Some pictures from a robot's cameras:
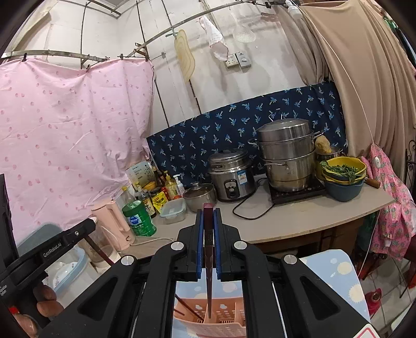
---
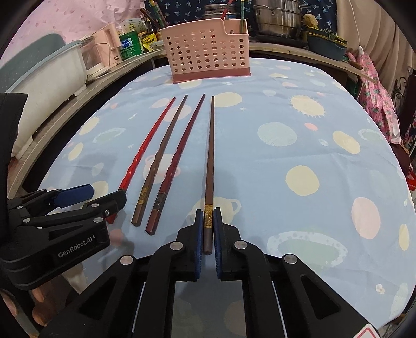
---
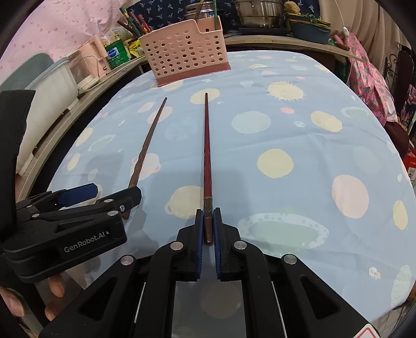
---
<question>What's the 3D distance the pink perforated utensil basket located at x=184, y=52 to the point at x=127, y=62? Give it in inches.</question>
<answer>21.5</answer>
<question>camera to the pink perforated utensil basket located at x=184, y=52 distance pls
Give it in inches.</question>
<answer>10.7</answer>
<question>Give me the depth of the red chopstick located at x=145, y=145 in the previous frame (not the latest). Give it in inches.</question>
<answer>7.8</answer>
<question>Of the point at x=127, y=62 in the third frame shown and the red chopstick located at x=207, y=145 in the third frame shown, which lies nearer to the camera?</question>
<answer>red chopstick located at x=207, y=145 in the third frame shown</answer>
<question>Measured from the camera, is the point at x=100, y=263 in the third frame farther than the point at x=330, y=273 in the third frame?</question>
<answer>Yes</answer>
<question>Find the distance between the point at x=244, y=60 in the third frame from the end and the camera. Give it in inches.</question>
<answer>35.2</answer>
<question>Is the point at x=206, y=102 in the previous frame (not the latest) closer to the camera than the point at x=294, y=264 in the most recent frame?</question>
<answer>No</answer>
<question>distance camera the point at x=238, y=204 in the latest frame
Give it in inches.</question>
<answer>5.2</answer>
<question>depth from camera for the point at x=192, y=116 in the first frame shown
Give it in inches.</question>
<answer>45.4</answer>
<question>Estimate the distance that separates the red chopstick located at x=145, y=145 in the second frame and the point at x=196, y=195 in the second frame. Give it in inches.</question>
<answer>4.2</answer>
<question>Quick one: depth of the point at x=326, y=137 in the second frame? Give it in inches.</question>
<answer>6.4</answer>
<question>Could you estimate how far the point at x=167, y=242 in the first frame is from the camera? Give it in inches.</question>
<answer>25.5</answer>
